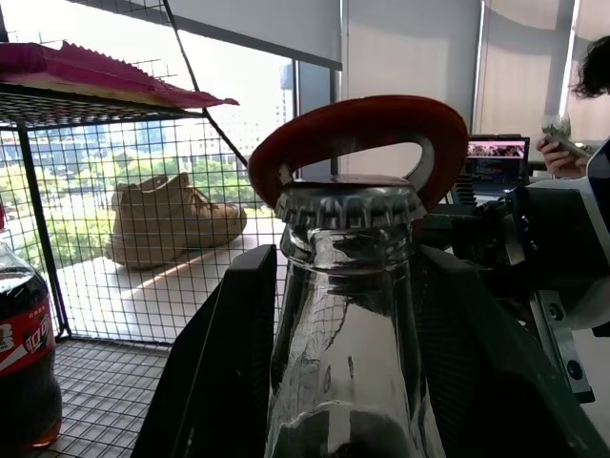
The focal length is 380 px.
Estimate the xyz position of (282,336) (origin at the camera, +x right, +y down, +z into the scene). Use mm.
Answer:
(-6, 25, 89)

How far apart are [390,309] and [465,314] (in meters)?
0.02

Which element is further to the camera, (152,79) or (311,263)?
(152,79)

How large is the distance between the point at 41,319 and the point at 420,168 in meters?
0.23

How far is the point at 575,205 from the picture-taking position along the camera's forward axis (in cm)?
15.0

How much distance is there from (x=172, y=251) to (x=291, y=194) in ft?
1.84

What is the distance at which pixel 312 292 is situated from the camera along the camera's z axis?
0.08m

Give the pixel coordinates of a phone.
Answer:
[563,144]

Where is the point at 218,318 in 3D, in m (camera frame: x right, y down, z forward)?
(-0.016, 0.016, 0.069)

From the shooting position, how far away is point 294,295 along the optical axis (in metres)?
0.09

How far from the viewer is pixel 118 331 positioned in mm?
376

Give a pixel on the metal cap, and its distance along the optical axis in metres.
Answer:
(348, 203), 0.075 metres

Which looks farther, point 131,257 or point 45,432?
point 131,257

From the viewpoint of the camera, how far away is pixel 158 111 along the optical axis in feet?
0.81

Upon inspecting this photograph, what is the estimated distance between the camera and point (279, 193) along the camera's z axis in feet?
0.28

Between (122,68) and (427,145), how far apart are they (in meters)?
0.16

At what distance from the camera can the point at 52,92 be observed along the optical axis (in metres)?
0.17

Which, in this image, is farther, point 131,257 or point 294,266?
point 131,257

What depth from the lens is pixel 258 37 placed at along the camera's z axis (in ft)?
3.46
